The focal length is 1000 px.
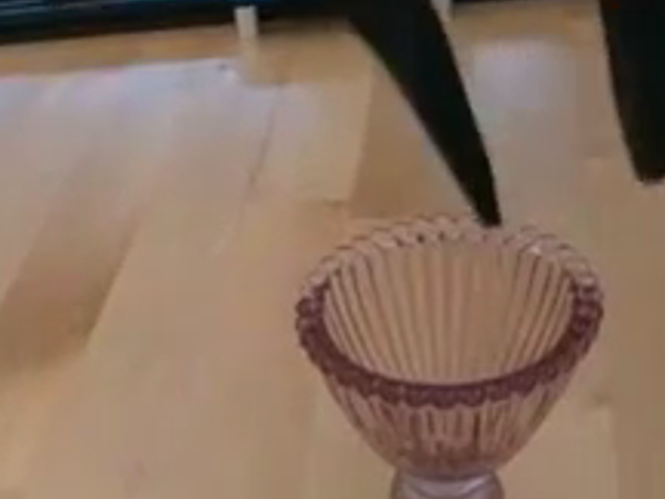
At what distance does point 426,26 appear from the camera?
21.9 centimetres

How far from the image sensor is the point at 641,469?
1.052 feet

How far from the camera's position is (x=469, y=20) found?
592mm

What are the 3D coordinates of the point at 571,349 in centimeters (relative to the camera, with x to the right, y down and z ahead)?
(5.1, 2.3, 23.3)

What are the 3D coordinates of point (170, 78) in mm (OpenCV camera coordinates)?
(-94, -97, 577)

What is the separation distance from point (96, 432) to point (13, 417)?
36 mm

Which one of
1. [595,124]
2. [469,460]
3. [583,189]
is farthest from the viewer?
[595,124]

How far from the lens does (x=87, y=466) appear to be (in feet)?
1.097

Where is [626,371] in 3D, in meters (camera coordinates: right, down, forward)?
(0.096, 0.042, 0.357)

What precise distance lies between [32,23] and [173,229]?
264 millimetres

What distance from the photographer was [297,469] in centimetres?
33.0

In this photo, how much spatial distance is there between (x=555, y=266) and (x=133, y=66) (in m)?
0.398

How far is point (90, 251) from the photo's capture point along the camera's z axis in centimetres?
44.4

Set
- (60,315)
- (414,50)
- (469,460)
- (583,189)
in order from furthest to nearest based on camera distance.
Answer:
(583,189)
(60,315)
(469,460)
(414,50)

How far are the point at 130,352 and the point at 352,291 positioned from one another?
150 millimetres

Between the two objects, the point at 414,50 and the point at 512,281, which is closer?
the point at 414,50

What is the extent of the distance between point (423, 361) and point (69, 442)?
0.491 ft

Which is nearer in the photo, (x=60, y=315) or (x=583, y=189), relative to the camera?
(x=60, y=315)

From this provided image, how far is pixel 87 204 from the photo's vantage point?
1.557 ft

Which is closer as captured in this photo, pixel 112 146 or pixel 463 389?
pixel 463 389

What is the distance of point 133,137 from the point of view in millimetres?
524

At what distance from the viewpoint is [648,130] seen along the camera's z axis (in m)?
0.248

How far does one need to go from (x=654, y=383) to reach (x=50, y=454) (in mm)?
206
